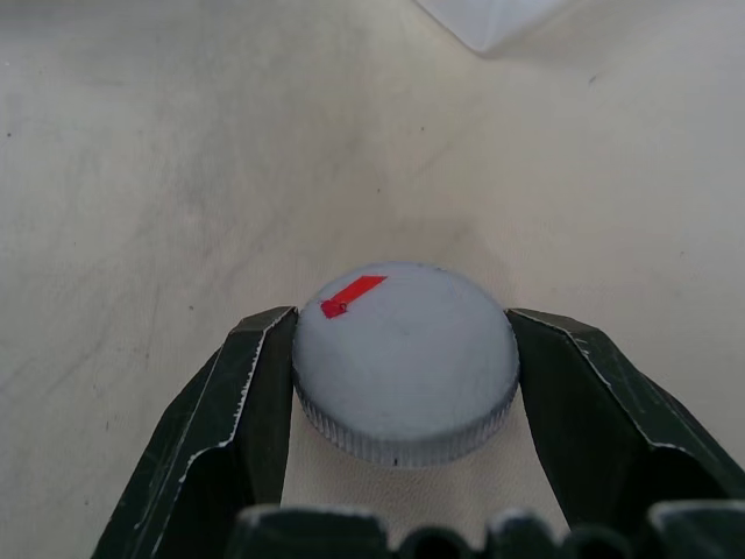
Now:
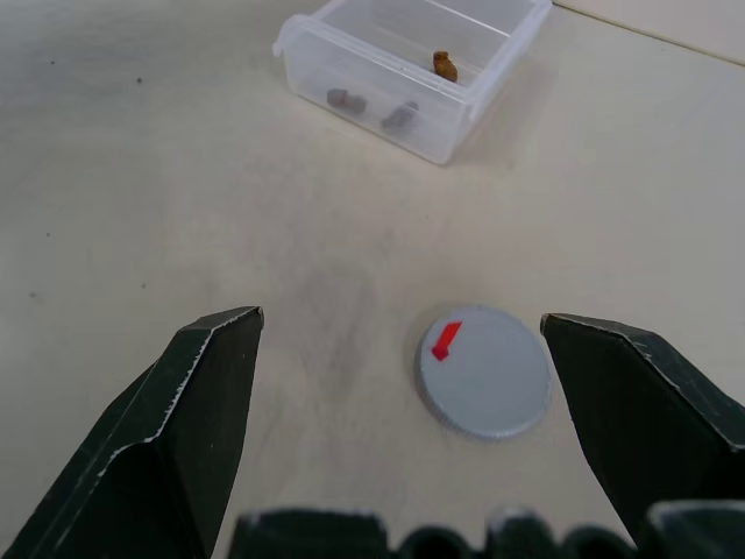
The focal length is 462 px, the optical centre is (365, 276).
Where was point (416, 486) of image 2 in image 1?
hidden
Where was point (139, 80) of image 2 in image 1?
out of view
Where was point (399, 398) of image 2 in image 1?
hidden
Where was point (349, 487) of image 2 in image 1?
hidden
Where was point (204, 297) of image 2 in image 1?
[115, 157]
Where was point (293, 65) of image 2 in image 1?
out of view
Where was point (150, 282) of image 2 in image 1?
[61, 122]
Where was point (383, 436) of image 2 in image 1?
hidden
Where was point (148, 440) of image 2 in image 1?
on the gripper
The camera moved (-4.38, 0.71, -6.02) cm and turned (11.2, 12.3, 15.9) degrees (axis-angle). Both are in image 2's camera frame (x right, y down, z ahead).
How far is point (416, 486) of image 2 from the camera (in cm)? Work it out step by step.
In image 1: hidden, so can't triangulate
Estimated depth ≈ 15.2 cm
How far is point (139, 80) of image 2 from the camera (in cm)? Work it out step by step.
In image 1: out of view, so can't triangulate
Estimated depth ≈ 24.1 cm
